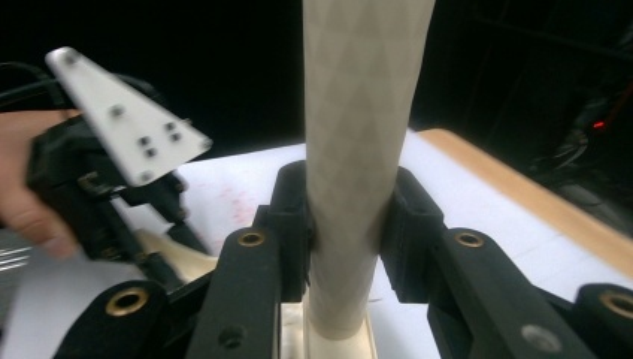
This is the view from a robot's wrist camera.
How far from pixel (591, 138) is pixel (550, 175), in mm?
Approx. 286 millimeters.
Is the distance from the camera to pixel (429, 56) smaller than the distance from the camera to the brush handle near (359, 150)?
No.
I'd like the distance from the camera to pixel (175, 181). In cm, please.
Approx. 26.0 centimeters.
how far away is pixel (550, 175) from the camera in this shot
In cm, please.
Approx. 154.0 centimeters.
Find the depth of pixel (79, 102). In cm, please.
Approx. 14.8 centimeters.
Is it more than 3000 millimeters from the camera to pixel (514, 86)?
No.
